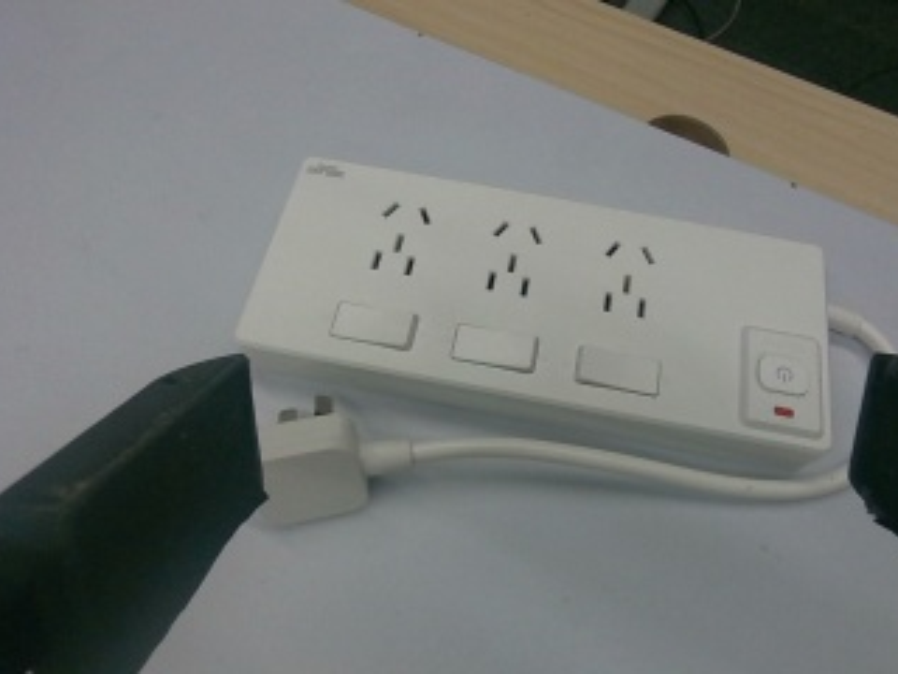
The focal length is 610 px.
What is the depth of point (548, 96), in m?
0.302
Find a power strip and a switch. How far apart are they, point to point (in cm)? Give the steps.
Power strip: pixel (621, 327), depth ≈ 22.3 cm
Switch: pixel (366, 324), depth ≈ 21.8 cm
Gap across the image ≈ 9.2 cm
Depth gap = 22.3 - 21.8 = 0.5 cm
Distance = √(gap across the image² + depth gap²) = √(9.2² + 0.5²) = 9.2 cm
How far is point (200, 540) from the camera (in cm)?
7.5
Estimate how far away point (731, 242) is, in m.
0.240
